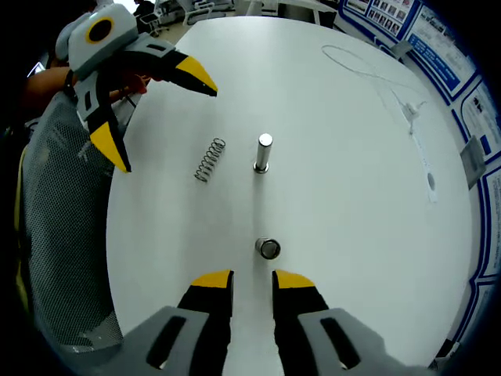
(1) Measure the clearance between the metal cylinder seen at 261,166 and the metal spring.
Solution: 0.042 metres
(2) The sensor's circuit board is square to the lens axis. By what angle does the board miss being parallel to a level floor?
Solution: 16°
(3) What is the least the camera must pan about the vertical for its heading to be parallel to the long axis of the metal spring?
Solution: 21°
